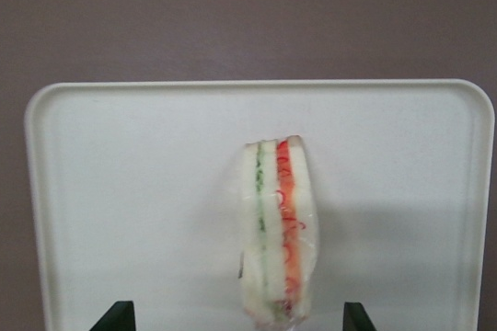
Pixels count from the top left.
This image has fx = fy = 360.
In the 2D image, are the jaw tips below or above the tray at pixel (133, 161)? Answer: below
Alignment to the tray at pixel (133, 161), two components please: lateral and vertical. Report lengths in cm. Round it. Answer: left 10cm, up 6cm
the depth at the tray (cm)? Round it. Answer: 30cm
